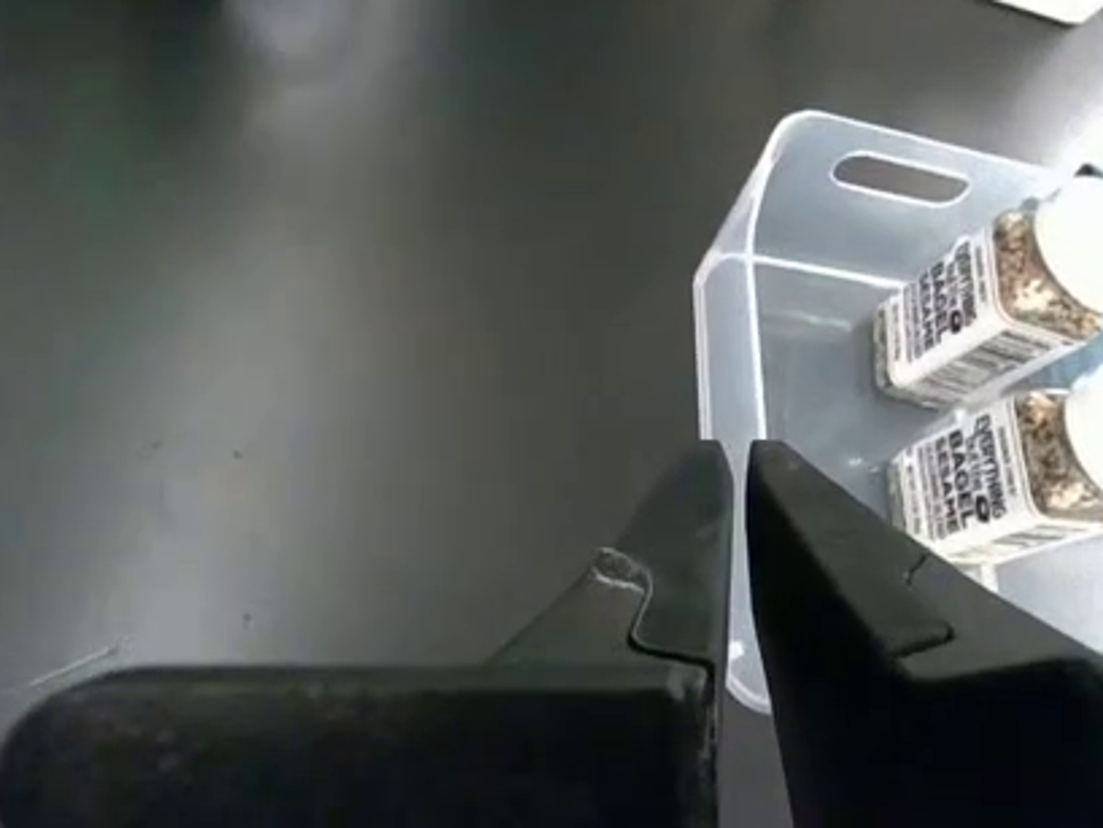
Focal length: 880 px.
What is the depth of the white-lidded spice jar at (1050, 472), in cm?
27.6
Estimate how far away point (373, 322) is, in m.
0.299
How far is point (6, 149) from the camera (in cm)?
27.9
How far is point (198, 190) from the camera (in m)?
0.296
